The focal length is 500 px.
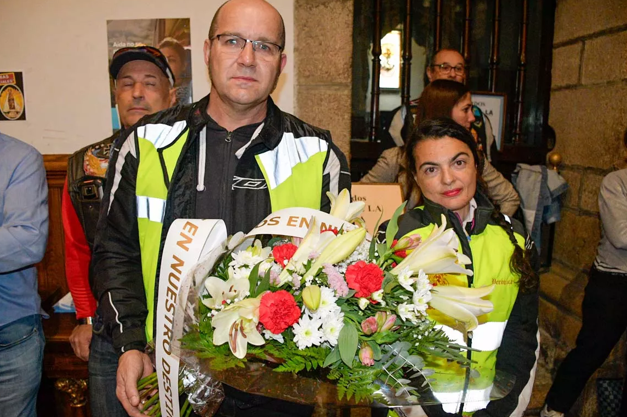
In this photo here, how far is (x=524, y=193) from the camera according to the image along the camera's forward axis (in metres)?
3.21

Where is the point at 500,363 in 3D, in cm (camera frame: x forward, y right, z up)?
(159, 59, -50)

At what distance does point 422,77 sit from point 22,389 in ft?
9.06

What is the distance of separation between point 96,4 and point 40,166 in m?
1.22

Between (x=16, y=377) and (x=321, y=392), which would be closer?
(x=321, y=392)

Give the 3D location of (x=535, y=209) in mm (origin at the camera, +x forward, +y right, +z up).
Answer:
(3161, 1405, -9)

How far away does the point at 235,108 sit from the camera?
1469mm

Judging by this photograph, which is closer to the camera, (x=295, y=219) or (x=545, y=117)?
(x=295, y=219)

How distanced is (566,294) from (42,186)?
9.86ft

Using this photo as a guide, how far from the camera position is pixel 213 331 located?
0.95 metres

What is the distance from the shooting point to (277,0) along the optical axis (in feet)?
8.94

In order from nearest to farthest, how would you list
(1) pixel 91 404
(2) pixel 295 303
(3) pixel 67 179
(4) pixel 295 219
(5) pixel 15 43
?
1. (2) pixel 295 303
2. (4) pixel 295 219
3. (1) pixel 91 404
4. (3) pixel 67 179
5. (5) pixel 15 43

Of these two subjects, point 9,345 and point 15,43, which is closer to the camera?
point 9,345

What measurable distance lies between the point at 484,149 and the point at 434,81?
1.98 ft

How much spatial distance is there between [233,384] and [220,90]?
837 mm

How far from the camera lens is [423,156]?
1.74 meters

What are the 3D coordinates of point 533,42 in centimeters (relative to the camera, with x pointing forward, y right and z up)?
(341, 150, 113)

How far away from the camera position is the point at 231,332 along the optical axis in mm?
884

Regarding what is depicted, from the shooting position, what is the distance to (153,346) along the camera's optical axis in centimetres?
128

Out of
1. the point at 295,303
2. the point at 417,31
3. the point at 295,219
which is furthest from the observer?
the point at 417,31

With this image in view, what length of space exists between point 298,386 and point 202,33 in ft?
7.49

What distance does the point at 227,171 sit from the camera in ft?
4.77

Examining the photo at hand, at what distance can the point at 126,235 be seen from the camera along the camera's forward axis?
56.4 inches
